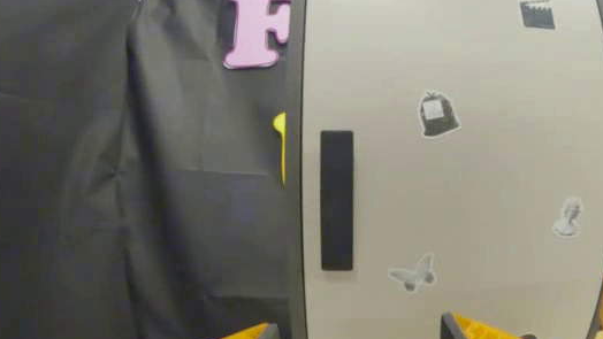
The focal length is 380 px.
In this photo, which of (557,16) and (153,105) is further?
(153,105)

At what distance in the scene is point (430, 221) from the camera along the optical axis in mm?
381

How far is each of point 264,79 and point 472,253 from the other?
0.870m

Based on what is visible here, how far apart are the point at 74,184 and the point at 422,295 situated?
944 mm

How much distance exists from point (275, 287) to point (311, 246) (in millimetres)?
693

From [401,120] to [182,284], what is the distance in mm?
950

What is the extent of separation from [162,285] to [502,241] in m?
1.013

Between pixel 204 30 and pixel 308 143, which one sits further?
pixel 204 30

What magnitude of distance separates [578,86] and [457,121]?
178 mm

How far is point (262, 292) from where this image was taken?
3.356ft

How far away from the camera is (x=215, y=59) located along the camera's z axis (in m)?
1.081

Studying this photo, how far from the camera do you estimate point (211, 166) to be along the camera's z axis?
1059 millimetres

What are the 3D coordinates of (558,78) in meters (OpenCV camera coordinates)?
(0.309, -0.118, 0.352)

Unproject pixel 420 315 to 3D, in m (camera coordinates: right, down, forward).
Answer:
(0.134, 0.202, 0.392)

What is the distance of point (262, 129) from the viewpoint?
3.475 ft

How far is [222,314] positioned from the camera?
104.4 centimetres

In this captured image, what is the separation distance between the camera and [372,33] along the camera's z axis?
37.7 centimetres

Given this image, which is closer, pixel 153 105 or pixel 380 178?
pixel 380 178

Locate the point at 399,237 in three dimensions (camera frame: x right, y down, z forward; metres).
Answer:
(0.105, 0.086, 0.386)

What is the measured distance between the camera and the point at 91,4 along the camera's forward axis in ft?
3.005

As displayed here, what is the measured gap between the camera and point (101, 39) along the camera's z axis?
38.88 inches
